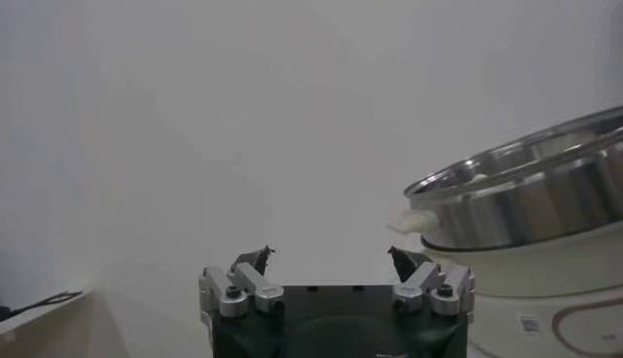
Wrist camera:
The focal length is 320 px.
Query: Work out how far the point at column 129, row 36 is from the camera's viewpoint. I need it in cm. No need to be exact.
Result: Around 68 centimetres.
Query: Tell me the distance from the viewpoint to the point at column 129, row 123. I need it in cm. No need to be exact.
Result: Around 68 centimetres.
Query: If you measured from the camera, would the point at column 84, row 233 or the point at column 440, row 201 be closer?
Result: The point at column 440, row 201.
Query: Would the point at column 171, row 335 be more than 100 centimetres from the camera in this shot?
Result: Nope.
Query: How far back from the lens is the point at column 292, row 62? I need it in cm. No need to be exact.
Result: Around 71 centimetres.
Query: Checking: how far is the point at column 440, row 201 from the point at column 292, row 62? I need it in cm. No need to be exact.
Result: Around 50 centimetres.
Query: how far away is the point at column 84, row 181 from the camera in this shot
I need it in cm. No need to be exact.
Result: Around 68 centimetres.
